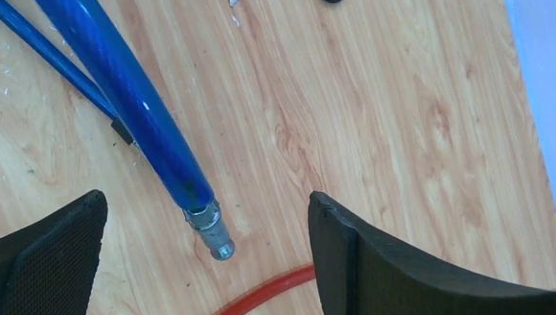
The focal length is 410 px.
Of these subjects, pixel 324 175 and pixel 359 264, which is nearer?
pixel 359 264

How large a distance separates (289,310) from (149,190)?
0.567ft

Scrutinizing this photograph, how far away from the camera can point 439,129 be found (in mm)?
475

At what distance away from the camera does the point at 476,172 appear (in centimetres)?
50.5

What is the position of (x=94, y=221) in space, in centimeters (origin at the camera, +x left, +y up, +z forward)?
(6.0, -2.1, 12.8)

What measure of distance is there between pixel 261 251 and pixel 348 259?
0.272 metres

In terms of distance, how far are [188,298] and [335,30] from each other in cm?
28.0

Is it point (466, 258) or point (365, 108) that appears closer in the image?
point (365, 108)

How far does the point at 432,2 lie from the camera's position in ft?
1.534

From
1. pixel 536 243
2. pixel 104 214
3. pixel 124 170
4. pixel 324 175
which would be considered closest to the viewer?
pixel 104 214

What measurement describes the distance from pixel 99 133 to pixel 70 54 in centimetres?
6.2

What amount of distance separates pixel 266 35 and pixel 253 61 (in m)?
0.029

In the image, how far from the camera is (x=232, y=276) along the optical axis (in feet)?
1.166

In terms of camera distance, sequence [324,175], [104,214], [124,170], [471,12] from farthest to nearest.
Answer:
[471,12] > [324,175] > [124,170] > [104,214]

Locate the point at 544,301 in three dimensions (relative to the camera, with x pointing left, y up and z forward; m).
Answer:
(-0.027, -0.015, 0.047)

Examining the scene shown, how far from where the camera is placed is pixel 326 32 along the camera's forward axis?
40.0cm

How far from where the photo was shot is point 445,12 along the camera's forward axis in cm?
47.7

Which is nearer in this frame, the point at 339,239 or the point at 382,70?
the point at 339,239

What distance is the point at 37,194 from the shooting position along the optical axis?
278 mm

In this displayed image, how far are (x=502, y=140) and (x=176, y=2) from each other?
16.35 inches

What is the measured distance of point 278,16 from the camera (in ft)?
1.225

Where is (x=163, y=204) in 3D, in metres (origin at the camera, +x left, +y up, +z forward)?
(0.093, -0.037, 0.324)

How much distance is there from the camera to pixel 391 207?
443 millimetres
